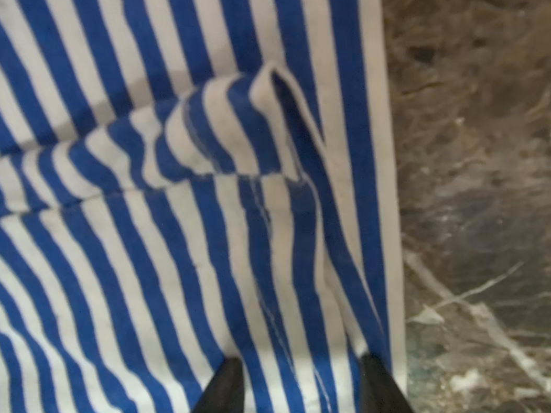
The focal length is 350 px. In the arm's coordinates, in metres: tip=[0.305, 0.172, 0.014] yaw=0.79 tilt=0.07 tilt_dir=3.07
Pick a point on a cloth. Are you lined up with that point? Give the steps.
Cloth: pixel (97, 166)
Spot straight below the gripper: (302, 377)
Error right in the picture ≈ -0.043 m
Error up in the picture ≈ 0.057 m
Picture right, in the arm's axes = (cos(yaw), sin(yaw)) = (cos(0.79), sin(0.79)) = (0.704, 0.710)
Picture up, in the arm's axes = (-sin(yaw), cos(yaw)) = (-0.710, 0.704)
Move = error right · picture right + error up · picture up = -0.043 · (0.704, 0.710) + 0.057 · (-0.710, 0.704) = (-0.071, 0.010) m
Target = tip + move = (0.305, 0.172) + (-0.071, 0.010) = (0.234, 0.182) m
Length of the move = √((-0.071)² + 0.010²) = 0.072 m
Lined up (within 0.02 m)? 0.072 ≥ 0.02, so no
